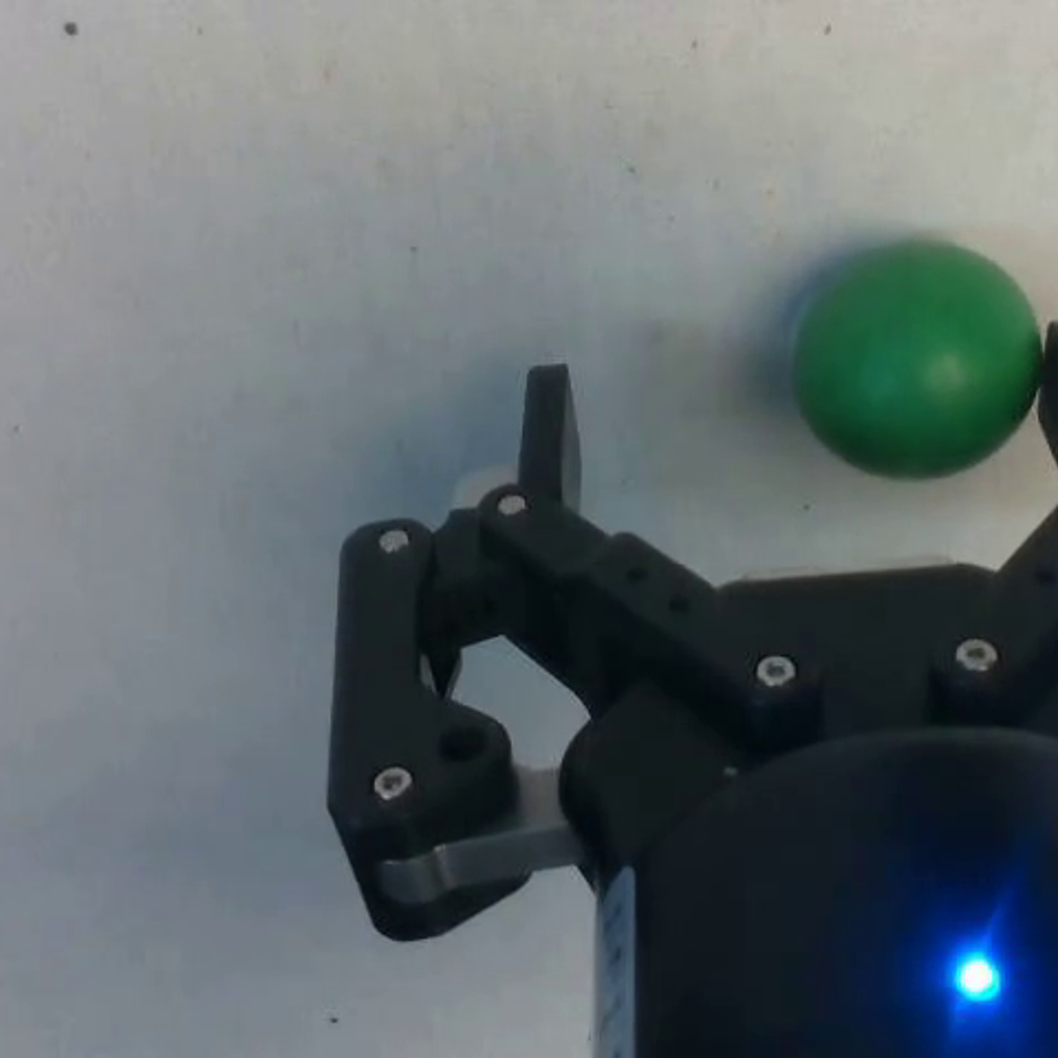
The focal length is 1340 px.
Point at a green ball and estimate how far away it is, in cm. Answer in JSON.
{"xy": [920, 340], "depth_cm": 22.4}
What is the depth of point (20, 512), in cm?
29.6
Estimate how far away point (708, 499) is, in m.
0.293
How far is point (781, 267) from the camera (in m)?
0.255
